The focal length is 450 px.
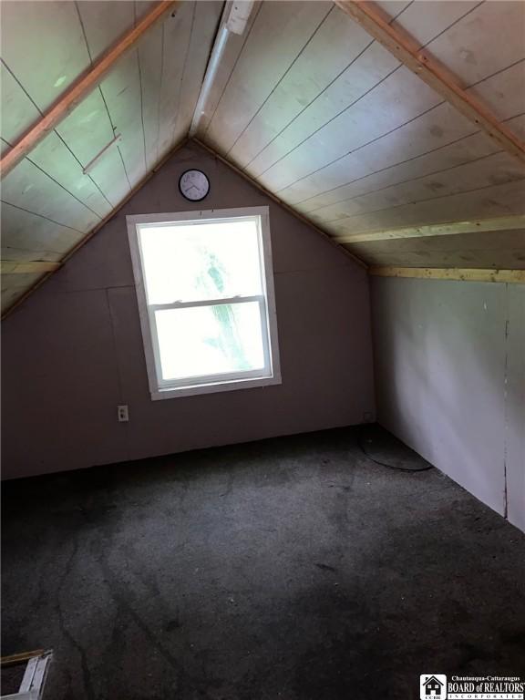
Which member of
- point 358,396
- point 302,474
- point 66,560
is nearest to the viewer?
point 66,560

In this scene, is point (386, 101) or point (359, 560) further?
point (359, 560)

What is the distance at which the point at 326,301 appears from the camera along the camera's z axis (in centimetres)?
367

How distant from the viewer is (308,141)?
2012 mm

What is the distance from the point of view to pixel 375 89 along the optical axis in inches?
55.8

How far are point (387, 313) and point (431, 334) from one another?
592 mm

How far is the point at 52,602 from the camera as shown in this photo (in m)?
2.11

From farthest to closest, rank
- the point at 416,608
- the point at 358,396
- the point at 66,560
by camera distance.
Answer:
1. the point at 358,396
2. the point at 66,560
3. the point at 416,608

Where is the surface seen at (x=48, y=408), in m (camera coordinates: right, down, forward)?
(-1.58, 0.43, 3.35)

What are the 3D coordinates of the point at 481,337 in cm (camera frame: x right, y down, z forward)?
(119, -7, 246)

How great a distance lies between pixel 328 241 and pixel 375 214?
3.74 ft

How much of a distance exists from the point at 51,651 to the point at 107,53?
2.14 metres

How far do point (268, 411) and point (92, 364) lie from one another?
1.41 meters

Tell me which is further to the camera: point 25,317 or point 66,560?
point 25,317

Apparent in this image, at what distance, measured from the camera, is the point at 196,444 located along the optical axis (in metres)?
3.63

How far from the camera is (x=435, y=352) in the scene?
290 centimetres

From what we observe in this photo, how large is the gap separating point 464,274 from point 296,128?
4.03ft

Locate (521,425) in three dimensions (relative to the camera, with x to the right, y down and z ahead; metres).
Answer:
(1.28, 0.37, 2.24)

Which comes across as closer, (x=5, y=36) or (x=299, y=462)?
(x=5, y=36)

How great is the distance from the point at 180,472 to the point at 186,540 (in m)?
0.82

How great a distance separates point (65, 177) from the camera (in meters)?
1.75

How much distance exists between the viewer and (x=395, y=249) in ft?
9.27

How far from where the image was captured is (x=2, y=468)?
3.34 m
